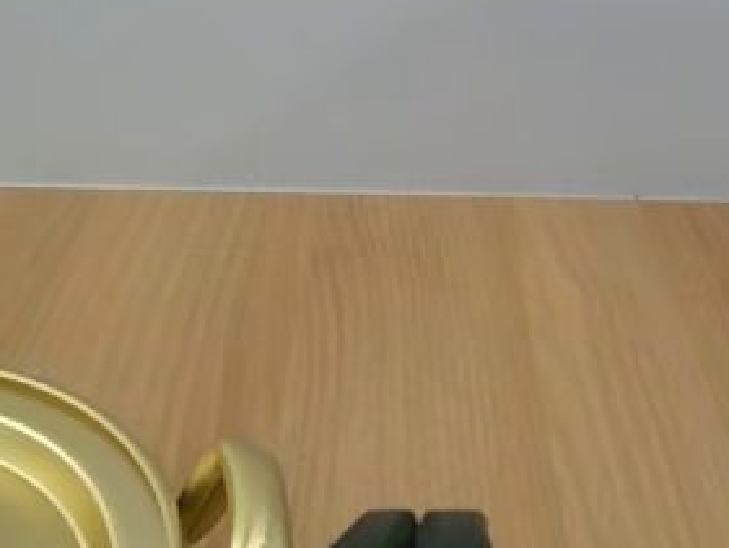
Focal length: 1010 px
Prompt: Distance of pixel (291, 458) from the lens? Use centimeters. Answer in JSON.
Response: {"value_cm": 33.4}

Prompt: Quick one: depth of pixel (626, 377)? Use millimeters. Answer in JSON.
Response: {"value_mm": 364}

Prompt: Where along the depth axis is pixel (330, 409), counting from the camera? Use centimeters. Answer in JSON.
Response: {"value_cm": 35.4}

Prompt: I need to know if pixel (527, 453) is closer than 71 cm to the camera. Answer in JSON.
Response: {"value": true}

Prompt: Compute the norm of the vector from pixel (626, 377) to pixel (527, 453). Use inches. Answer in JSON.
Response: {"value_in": 2.3}

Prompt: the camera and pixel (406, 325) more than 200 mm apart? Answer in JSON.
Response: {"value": true}

